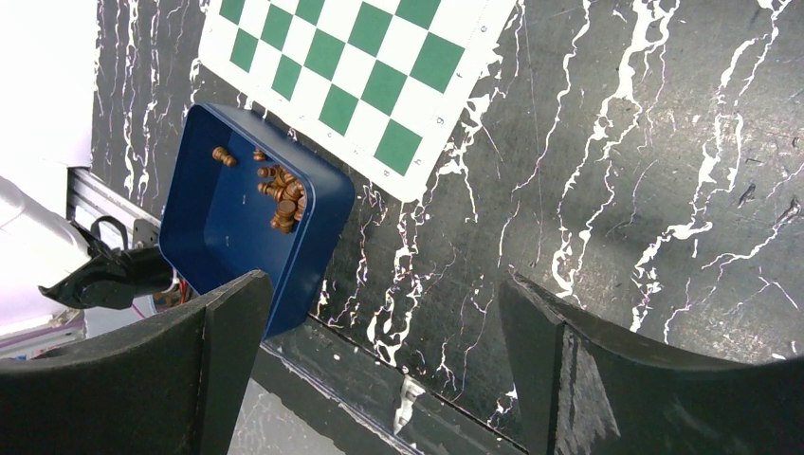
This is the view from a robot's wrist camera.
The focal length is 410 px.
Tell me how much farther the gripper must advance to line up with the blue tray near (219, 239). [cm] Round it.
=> 23 cm along the approach axis.
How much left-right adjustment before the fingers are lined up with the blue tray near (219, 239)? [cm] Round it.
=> Estimate: 21 cm left.
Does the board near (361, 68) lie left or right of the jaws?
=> Left, that's it.
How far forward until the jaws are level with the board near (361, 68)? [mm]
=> Approx. 260 mm.
